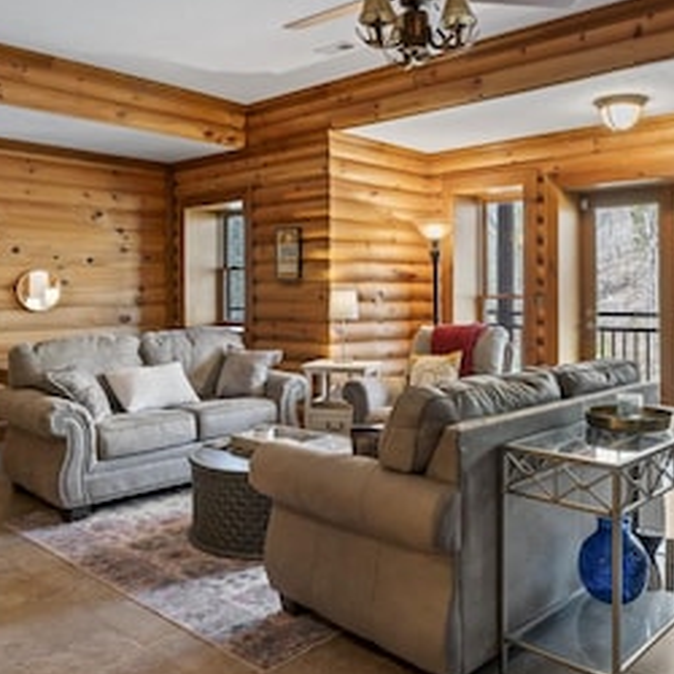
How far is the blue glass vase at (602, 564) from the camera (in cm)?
249.6
